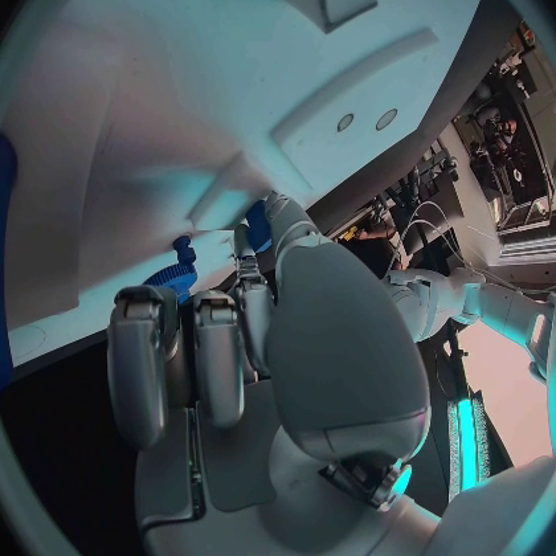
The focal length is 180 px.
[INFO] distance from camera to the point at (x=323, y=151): 4.4 in
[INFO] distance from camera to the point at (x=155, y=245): 4.1 in
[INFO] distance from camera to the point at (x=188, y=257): 4.7 in
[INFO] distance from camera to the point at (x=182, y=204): 3.5 in
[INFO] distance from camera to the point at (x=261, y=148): 3.5 in
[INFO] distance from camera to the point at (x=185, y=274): 5.9 in
